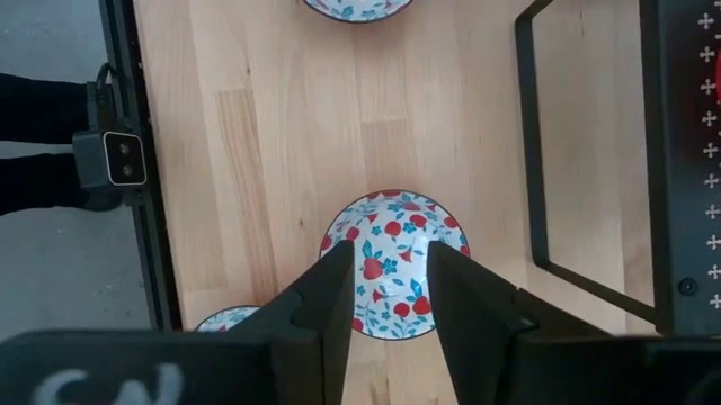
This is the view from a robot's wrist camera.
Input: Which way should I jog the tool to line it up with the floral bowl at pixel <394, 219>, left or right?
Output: right
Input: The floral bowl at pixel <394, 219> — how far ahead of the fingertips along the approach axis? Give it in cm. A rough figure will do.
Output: 20
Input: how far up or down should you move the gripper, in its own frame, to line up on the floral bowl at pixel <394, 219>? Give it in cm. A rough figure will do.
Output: down by 7
